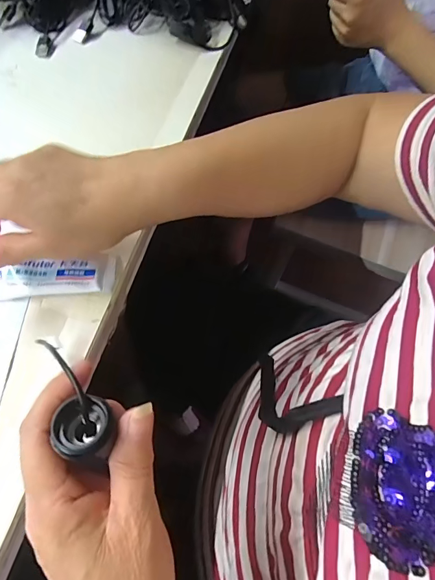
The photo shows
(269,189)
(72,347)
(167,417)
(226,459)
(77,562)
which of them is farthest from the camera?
(167,417)

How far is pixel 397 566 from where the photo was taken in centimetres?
18.6

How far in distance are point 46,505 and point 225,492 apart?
21.1 cm

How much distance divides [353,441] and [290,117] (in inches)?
9.07

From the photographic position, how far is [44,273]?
262 mm

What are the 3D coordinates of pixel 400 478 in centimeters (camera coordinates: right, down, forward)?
(9.2, 9.6, 20.7)

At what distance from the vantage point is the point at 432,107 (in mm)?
263

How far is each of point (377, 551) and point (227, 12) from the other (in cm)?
53.0

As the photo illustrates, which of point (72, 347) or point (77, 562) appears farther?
point (72, 347)

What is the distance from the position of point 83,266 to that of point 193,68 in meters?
0.305

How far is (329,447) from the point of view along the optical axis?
26.4cm

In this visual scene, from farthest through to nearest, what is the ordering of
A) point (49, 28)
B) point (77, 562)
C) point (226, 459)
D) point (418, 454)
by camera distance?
point (49, 28) → point (226, 459) → point (418, 454) → point (77, 562)

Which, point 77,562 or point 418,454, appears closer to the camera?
point 77,562

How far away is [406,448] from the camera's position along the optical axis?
0.213 meters

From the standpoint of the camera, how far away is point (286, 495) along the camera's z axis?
0.266 m

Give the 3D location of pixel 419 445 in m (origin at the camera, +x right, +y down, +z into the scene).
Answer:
(0.103, 0.081, 0.211)

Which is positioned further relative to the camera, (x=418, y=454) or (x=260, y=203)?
(x=260, y=203)

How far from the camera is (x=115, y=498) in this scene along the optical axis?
168 mm

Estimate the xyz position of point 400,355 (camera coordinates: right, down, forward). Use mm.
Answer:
(108, 39, 241)

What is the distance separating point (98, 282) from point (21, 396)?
0.102 m

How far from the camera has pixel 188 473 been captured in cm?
83.7

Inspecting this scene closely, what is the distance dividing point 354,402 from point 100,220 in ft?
0.623

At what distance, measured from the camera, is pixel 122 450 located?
171mm
